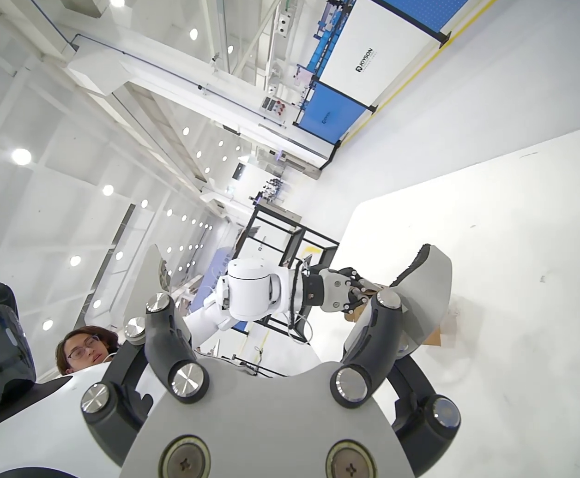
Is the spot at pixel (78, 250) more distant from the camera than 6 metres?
no
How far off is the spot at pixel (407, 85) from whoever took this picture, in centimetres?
264.8 centimetres
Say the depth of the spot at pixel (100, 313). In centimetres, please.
450.3 centimetres
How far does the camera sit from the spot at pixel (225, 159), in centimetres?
568.7 centimetres
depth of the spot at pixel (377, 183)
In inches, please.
93.2 inches
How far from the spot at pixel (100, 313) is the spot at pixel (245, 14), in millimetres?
7059 millimetres
